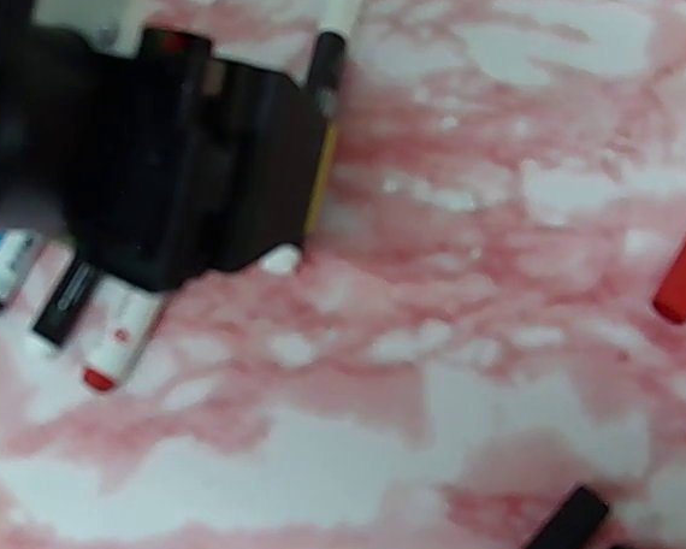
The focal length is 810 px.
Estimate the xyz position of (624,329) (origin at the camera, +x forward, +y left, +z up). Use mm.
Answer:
(270, -99, -18)

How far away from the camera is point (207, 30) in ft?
1.266

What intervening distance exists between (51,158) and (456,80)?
0.646 ft

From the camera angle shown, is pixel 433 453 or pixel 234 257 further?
pixel 433 453

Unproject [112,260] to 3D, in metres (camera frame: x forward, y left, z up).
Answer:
(0.206, 0.060, 0.004)

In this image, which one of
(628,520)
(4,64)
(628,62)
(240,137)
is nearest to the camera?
(4,64)

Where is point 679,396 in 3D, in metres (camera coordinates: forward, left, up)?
(0.254, -0.116, -0.040)

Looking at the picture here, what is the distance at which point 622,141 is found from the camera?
300 millimetres

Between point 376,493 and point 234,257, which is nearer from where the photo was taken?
point 234,257

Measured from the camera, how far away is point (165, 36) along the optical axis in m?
0.194

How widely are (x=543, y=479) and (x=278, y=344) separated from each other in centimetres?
11.1

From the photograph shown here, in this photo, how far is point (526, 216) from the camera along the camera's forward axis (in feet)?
0.977

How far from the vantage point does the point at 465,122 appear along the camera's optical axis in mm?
323

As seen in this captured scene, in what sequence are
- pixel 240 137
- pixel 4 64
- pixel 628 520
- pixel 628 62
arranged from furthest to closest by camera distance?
1. pixel 628 62
2. pixel 628 520
3. pixel 240 137
4. pixel 4 64

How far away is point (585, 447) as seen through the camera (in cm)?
25.6

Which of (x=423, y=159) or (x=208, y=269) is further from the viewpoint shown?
(x=423, y=159)

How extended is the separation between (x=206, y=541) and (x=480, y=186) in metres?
0.168

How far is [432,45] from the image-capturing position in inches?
13.54

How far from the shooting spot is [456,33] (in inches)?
13.53

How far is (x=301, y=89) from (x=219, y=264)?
55mm

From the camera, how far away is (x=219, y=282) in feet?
1.054

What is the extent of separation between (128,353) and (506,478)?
0.516 ft

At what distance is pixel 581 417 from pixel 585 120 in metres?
0.119
